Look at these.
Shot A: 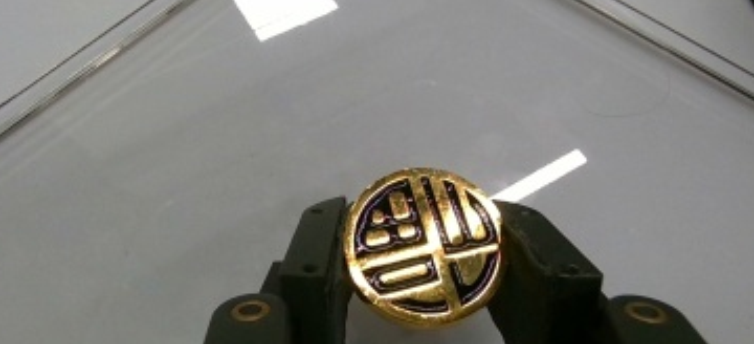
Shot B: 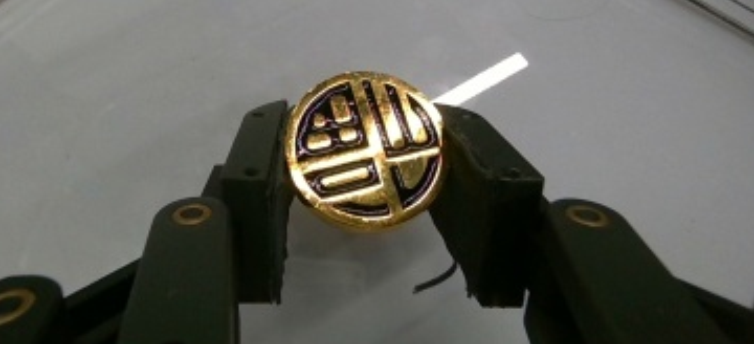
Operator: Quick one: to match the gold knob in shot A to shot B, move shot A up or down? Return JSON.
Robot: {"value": "up"}
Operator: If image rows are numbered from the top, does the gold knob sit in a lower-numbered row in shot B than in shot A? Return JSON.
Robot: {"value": "yes"}
